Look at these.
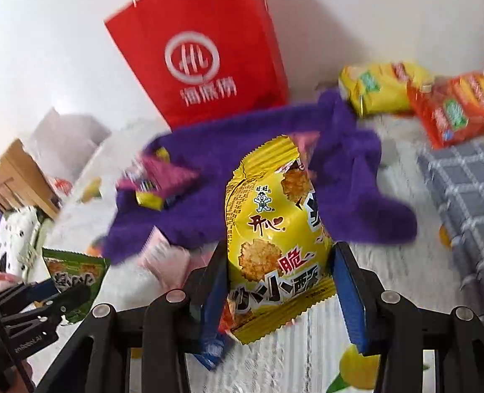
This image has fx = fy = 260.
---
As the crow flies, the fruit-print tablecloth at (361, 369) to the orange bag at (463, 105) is 35.2 centimeters.
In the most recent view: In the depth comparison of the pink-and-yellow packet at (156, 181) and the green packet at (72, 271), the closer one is the green packet.
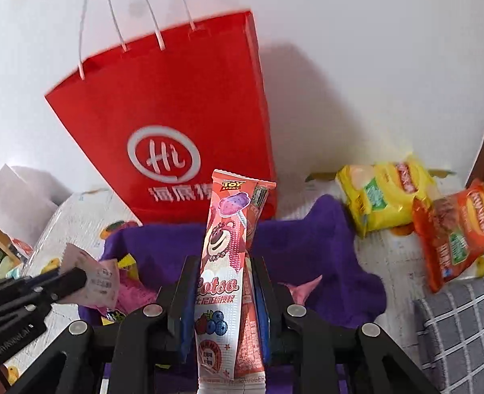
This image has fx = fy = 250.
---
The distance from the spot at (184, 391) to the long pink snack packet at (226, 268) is 21.1 centimeters.
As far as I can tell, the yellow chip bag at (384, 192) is 30.1 centimeters from the camera.
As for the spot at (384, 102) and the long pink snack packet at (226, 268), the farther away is the spot at (384, 102).
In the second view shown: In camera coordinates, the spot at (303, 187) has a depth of 39.9 centimeters.
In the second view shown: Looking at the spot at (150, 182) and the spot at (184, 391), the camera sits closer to the spot at (184, 391).
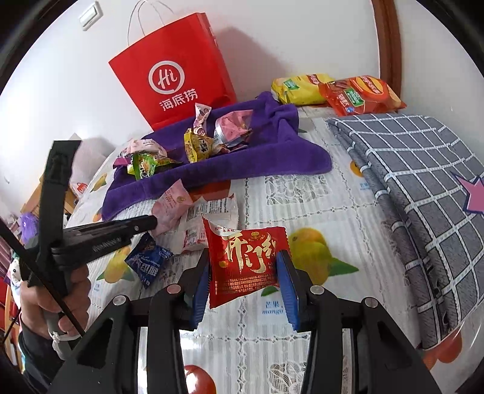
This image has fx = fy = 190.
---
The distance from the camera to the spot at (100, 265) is 21.7 centimeters.
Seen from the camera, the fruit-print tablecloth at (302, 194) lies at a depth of 20.6 centimeters.
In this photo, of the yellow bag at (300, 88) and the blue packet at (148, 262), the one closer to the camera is the blue packet.
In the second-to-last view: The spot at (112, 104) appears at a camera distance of 20.4 centimeters.
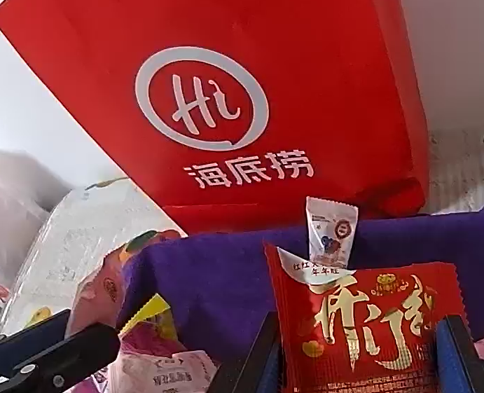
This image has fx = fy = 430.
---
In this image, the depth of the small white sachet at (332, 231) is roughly 27.6 centimeters.
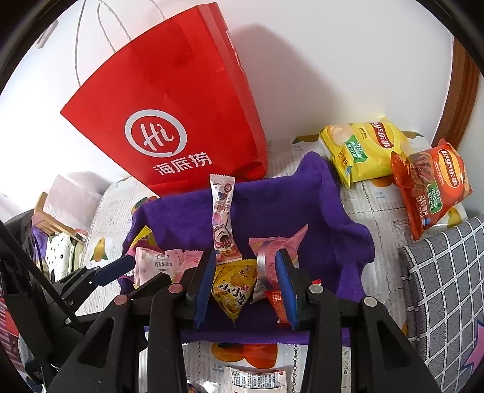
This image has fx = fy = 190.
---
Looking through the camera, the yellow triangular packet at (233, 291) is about 17.9 centimeters away.
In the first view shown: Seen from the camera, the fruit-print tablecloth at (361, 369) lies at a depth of 15.9 centimeters.
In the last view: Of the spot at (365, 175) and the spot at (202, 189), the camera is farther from the spot at (202, 189).
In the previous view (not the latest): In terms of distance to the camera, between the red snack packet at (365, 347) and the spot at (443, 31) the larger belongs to the spot at (443, 31).
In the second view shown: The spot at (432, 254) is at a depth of 23.9 centimeters.
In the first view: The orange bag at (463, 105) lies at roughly 24.1 centimeters from the camera.
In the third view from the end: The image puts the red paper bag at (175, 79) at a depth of 30.9 centimeters.
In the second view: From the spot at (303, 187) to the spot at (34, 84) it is 53.6 centimeters.
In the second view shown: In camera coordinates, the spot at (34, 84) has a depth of 30.4 centimeters.
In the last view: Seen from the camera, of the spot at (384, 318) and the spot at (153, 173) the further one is the spot at (153, 173).
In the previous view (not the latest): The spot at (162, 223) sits 45.0 centimeters from the camera.
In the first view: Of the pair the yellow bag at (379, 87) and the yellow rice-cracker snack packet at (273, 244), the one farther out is the yellow bag.
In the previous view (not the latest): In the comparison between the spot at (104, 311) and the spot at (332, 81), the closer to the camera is the spot at (104, 311).
